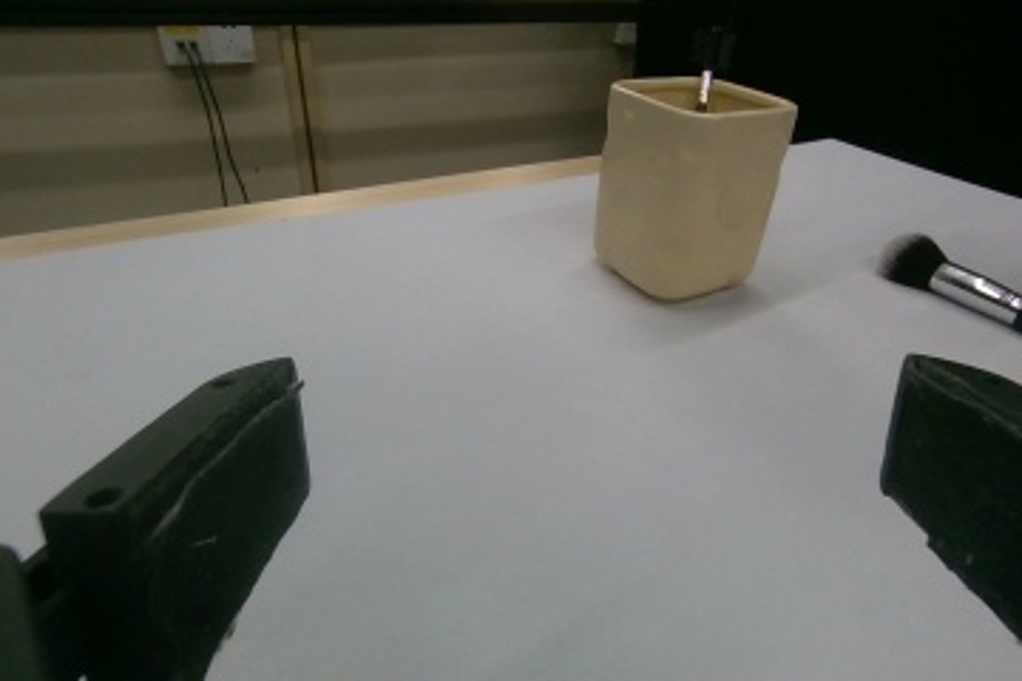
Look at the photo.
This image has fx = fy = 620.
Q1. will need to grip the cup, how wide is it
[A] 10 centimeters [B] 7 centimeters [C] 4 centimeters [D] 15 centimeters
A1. [A]

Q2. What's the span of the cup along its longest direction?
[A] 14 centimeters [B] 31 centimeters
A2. [A]

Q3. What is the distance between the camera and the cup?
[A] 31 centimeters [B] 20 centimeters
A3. [A]

